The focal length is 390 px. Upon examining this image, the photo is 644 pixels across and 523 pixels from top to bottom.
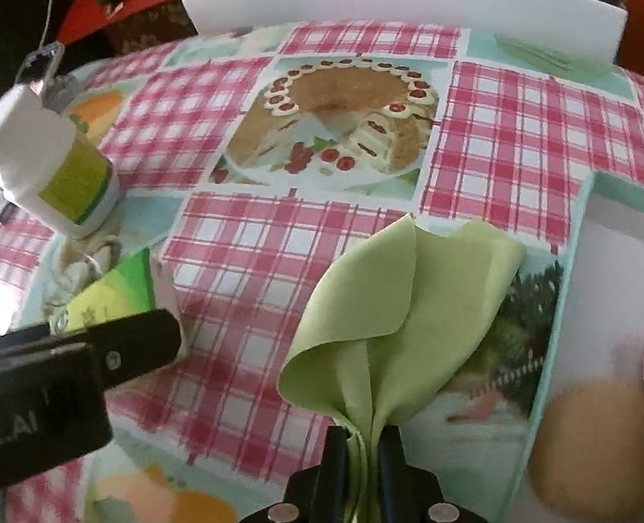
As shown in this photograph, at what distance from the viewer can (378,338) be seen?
0.116 metres

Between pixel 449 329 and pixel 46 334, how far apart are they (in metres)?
0.169

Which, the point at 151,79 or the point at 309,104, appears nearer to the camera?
the point at 309,104

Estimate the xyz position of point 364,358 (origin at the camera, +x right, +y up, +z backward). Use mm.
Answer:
(12, -28, -111)

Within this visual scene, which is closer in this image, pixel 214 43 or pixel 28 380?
pixel 28 380

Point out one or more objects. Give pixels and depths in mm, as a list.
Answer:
- round tan puff (594, 452): 88 mm
- pale green cloth (401, 324): 115 mm

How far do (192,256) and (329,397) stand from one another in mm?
109

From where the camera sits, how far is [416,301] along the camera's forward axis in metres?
0.123

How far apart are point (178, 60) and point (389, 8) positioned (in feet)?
0.585

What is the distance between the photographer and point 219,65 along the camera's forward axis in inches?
10.52

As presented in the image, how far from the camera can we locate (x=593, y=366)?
0.115 m

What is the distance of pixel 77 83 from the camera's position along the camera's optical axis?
355 millimetres

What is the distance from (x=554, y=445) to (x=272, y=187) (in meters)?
0.166

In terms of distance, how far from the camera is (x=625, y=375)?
4.32 inches

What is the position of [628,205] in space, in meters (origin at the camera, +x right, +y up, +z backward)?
(0.125, 0.030, -0.126)

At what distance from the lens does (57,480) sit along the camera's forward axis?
14.6 cm

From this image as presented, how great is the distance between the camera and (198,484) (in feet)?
0.428

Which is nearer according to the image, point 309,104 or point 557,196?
point 557,196
